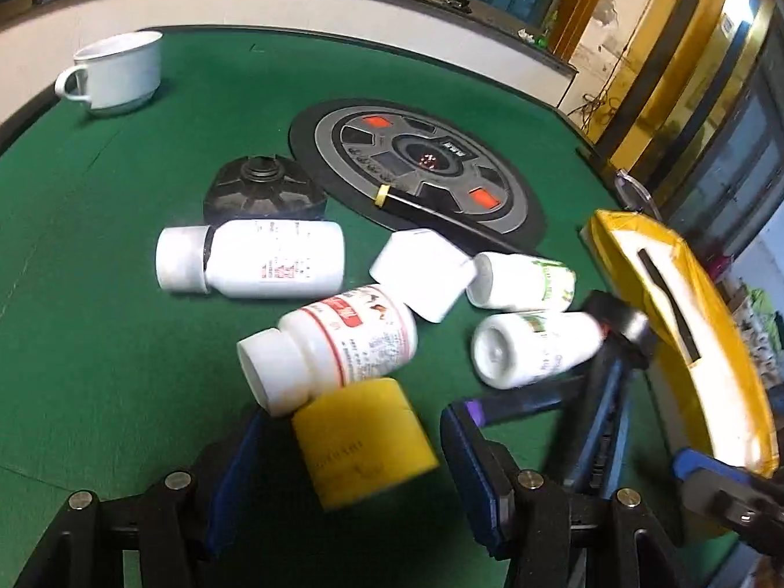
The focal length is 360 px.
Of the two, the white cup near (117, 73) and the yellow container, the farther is the white cup.
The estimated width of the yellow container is 3.6 centimeters.
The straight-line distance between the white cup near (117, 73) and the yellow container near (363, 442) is 31.9 centimeters.
